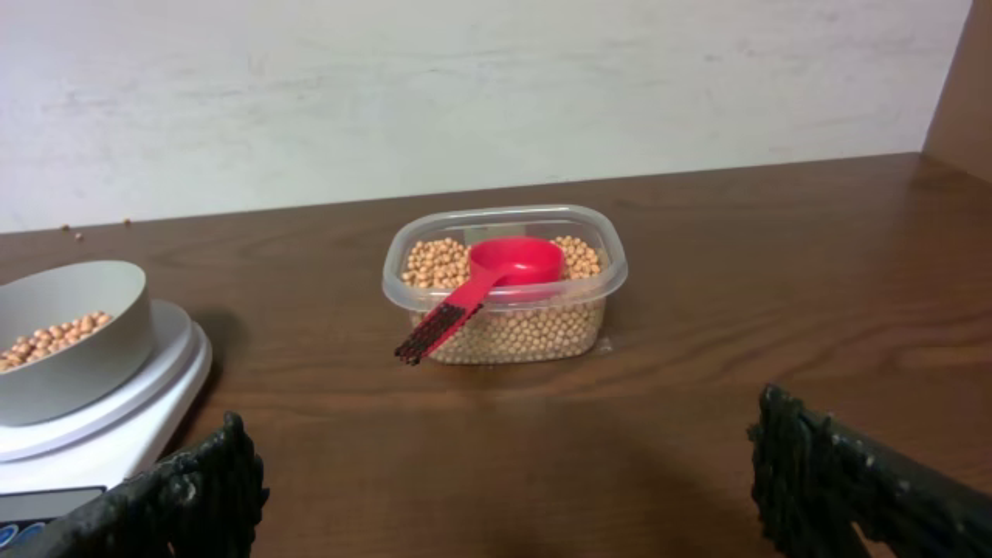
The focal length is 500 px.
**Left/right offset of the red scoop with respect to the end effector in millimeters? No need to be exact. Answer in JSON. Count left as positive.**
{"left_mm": -17}

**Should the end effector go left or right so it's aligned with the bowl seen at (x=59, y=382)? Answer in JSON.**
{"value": "left"}

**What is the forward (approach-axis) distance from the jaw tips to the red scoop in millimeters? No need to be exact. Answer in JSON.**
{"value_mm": 247}

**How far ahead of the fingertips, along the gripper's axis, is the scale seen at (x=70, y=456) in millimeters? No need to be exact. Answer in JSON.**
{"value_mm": 141}

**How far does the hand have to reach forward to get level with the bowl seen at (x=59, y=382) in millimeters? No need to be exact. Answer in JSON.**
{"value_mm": 150}

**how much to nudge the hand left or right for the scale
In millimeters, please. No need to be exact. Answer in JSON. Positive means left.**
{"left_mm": 240}

